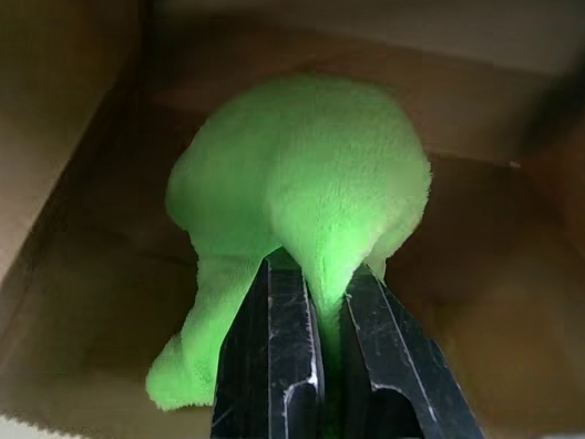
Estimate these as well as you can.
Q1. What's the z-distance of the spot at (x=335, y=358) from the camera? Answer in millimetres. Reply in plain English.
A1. That's 71 millimetres.

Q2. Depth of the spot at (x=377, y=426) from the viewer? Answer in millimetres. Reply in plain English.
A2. Around 61 millimetres.

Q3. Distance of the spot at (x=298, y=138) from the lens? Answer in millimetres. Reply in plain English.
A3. 92 millimetres, roughly.

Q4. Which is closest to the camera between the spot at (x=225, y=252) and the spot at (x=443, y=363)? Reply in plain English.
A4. The closer one is the spot at (x=443, y=363).

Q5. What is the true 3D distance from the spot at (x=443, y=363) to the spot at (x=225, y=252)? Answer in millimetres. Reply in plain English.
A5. That's roughly 62 millimetres.

